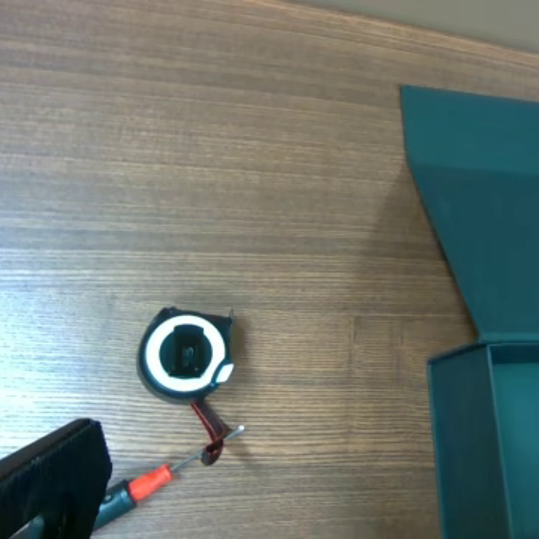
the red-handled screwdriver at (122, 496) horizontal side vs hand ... left
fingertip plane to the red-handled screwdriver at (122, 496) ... 11.8 cm
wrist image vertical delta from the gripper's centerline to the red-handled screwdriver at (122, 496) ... down 16.3 cm
